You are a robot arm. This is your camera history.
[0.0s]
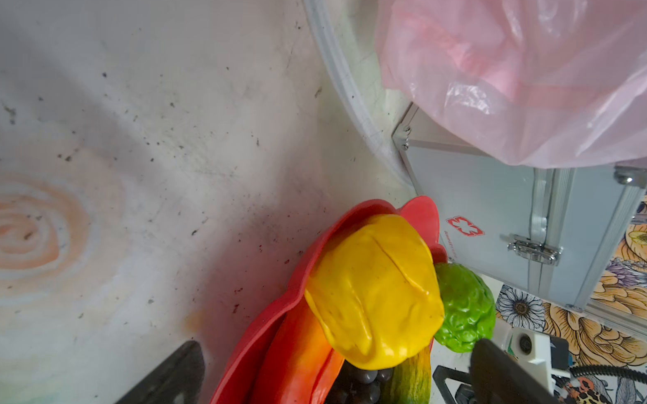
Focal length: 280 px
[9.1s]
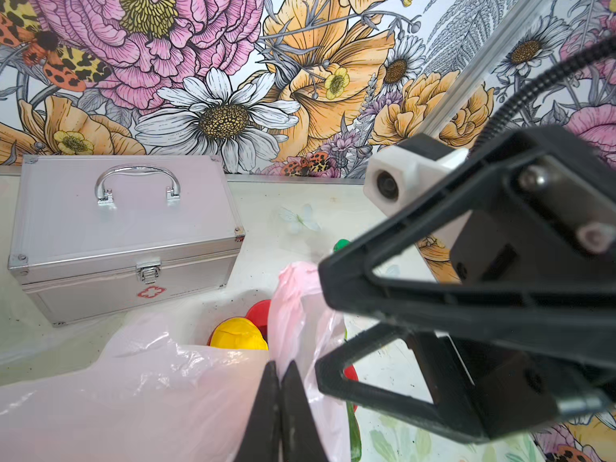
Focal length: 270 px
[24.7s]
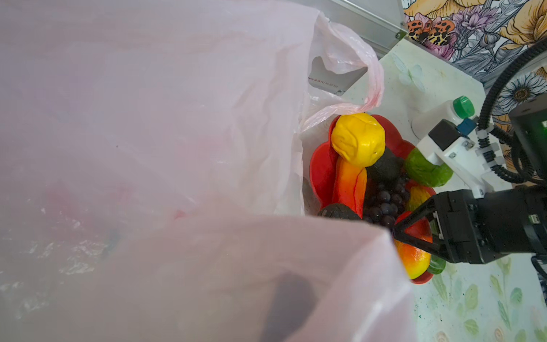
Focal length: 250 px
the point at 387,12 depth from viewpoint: 30 cm
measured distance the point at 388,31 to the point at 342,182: 21 cm
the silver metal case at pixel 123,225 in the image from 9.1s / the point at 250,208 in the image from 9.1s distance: 32 cm
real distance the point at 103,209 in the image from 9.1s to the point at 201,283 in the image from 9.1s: 17 cm
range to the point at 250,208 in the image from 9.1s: 61 cm
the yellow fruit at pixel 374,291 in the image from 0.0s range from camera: 13 cm
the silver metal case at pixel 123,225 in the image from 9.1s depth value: 31 cm
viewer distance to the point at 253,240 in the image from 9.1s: 56 cm
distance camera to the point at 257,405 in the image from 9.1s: 7 cm
